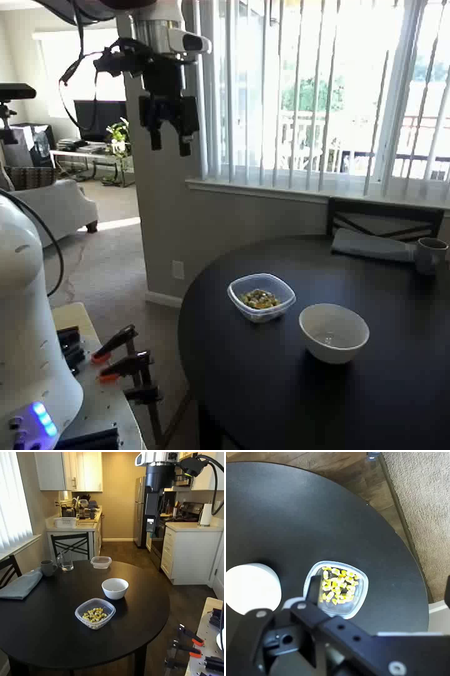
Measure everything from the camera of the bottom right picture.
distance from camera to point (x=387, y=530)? 24.9 inches
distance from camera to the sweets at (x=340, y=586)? 26.6 inches
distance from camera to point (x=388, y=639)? 3.6 inches
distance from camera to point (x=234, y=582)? 24.6 inches
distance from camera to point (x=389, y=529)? 24.8 inches
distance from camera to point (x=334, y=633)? 3.5 inches
